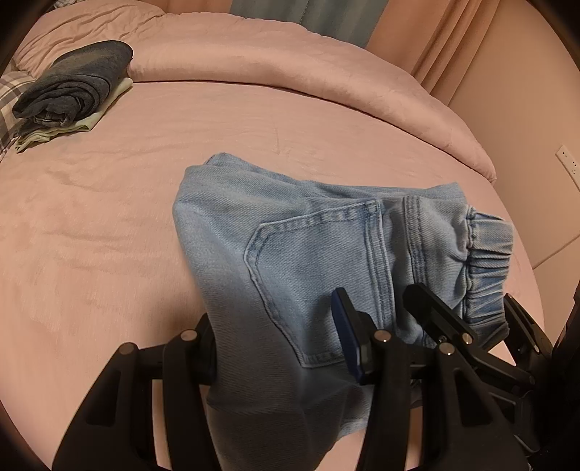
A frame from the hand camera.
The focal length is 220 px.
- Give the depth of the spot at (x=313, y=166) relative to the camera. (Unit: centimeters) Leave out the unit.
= 26.0
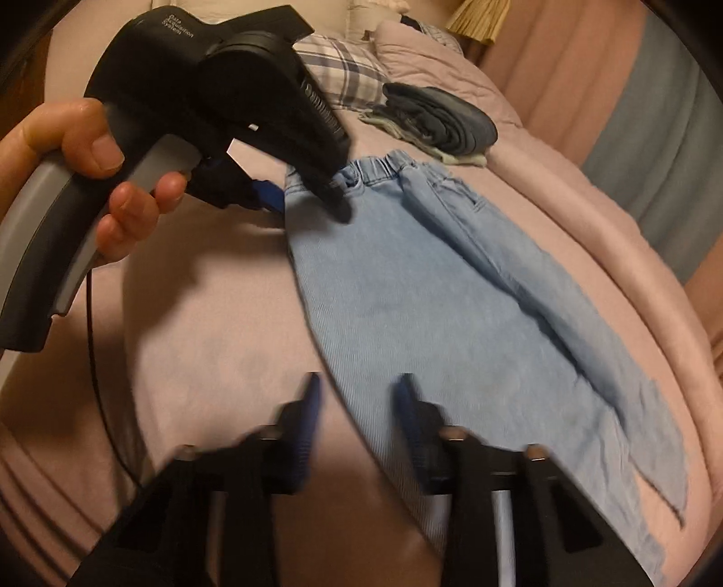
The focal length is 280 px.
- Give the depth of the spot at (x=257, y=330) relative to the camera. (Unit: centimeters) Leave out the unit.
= 12.4
